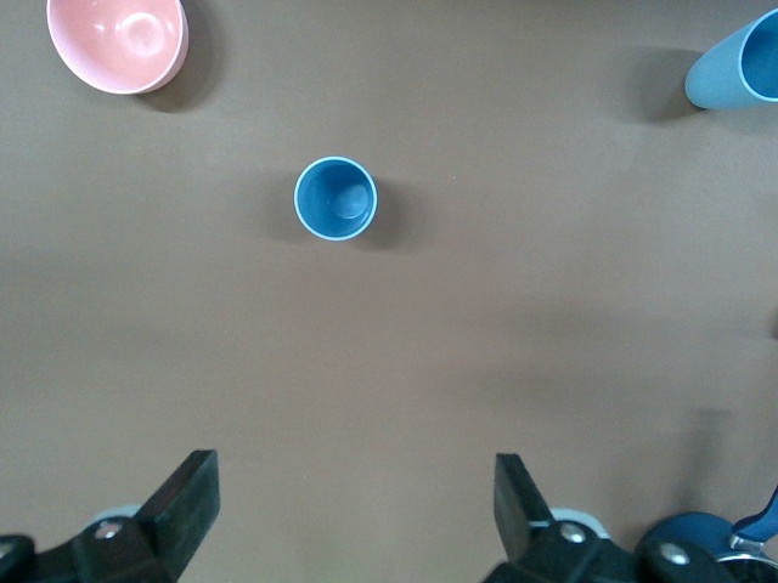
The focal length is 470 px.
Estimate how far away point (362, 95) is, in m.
0.53
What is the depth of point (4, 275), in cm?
58.0
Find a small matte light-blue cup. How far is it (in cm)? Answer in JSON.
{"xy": [336, 194], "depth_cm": 54.7}
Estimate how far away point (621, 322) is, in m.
0.58
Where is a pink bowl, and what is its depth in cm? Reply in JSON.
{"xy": [125, 47], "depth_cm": 50.8}
